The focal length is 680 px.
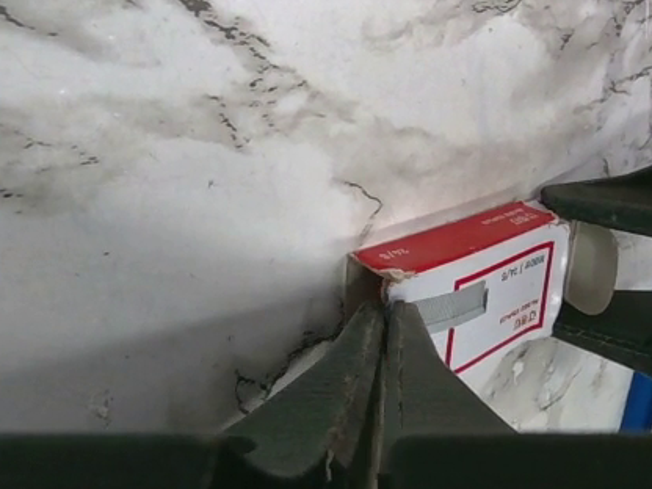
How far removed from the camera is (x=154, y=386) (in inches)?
4.89

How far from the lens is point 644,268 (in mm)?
296

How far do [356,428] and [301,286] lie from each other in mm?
63

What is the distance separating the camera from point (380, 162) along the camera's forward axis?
0.147 metres

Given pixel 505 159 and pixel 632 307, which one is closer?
pixel 505 159

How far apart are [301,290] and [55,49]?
0.067 metres

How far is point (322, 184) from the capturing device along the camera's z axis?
0.449 ft

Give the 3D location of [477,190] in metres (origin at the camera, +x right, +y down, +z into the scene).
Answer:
(0.040, -0.014, 0.177)

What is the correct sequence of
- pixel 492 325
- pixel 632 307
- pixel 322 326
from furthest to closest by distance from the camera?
1. pixel 632 307
2. pixel 492 325
3. pixel 322 326

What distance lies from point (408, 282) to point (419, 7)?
0.192 feet

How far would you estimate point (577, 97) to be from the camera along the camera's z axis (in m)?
0.202

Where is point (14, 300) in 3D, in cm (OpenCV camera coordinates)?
(-4.3, 0.8, 10.2)

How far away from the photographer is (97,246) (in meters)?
0.108

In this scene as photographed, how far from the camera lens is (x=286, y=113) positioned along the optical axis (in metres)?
0.125

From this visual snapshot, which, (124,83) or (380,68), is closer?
(124,83)

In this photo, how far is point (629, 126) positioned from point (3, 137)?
0.210 metres

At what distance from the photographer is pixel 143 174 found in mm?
110

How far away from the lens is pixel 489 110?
17.0 centimetres

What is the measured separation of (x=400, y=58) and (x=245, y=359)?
0.228 feet

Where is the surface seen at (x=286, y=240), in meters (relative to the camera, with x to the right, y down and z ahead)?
(-0.007, -0.001, 0.135)

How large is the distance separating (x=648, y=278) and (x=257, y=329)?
9.24 inches

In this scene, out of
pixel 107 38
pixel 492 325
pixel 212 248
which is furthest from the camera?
pixel 492 325
